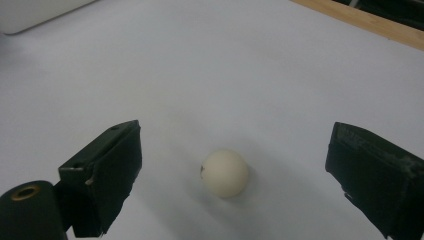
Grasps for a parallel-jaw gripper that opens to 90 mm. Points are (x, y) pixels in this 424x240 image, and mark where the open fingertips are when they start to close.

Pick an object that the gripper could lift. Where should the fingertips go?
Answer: [[190, 172], [257, 186]]

